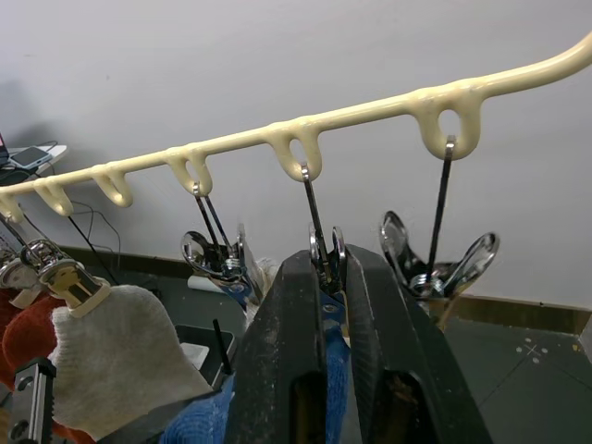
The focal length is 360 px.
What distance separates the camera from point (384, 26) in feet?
2.189

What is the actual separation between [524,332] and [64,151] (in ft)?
4.332

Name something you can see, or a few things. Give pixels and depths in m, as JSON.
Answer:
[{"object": "metal clip", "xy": [323, 252], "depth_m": 0.105}]

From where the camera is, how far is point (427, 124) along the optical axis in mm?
111

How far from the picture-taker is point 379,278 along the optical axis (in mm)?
79

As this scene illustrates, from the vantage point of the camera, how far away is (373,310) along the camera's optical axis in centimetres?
7.1

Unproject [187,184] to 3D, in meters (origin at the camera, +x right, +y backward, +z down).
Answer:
(-0.050, -0.163, -0.015)

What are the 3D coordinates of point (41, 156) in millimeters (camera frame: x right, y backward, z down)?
(-648, -899, -155)

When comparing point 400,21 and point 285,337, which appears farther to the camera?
point 400,21

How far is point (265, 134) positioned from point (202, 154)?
0.113 ft

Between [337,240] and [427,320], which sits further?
[337,240]

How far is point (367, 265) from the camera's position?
0.085 m

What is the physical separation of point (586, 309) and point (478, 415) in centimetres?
112.1

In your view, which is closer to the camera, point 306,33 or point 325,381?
point 325,381

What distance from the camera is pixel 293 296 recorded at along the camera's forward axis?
0.243 ft

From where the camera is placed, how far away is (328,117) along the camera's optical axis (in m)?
0.122

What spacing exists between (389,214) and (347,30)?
2.140ft

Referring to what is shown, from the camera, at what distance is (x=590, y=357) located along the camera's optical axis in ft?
2.901
